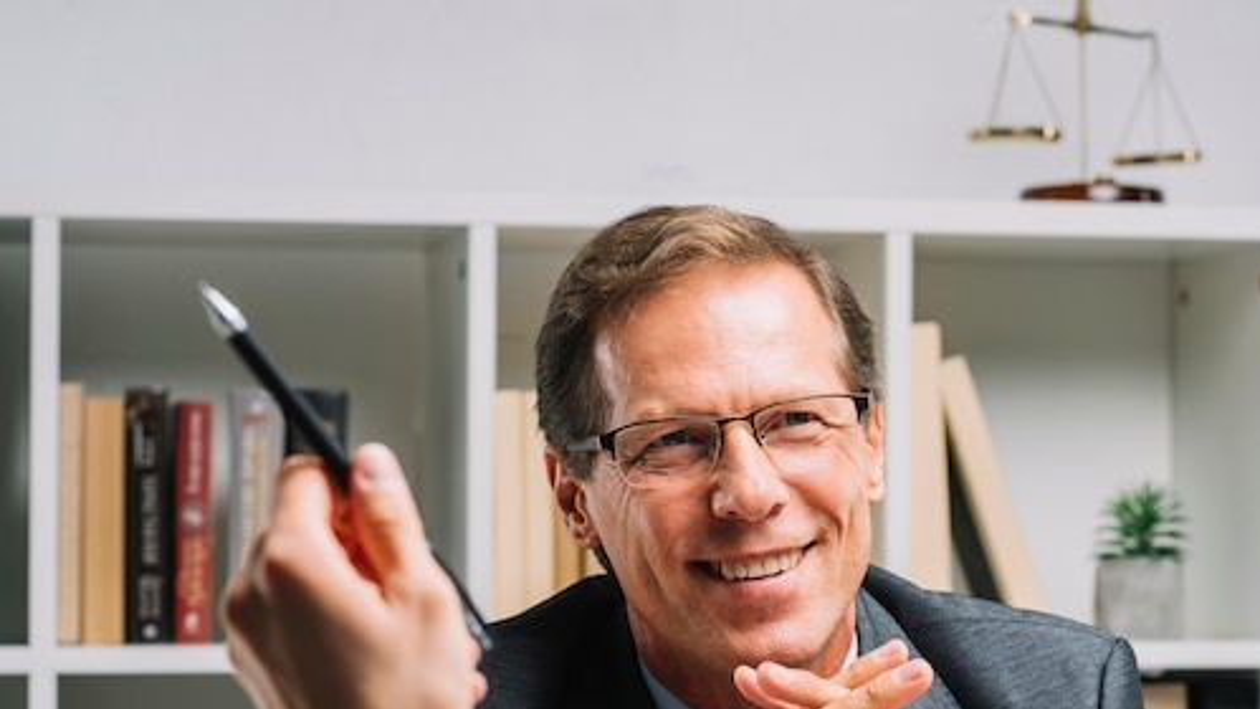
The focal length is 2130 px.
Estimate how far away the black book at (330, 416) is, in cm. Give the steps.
Edge pixels: (308, 386), (308, 452)
Physical size ~ 7.3 cm
Apparent size = 452 - 386 = 66 px
Distance from the camera = focal length * physical size / apparent size = 2130 * 7.3 / 66 = 235.6 cm
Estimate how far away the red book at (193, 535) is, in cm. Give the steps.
Edge pixels: (193, 399), (193, 642)
Physical size ~ 26.2 cm
Apparent size = 642 - 399 = 243 px
Distance from the camera = focal length * physical size / apparent size = 2130 * 26.2 / 243 = 229.7 cm
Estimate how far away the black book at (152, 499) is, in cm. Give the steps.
Edge pixels: (149, 387), (149, 642)
Physical size ~ 27.5 cm
Apparent size = 642 - 387 = 255 px
Distance from the camera = focal length * physical size / apparent size = 2130 * 27.5 / 255 = 229.7 cm
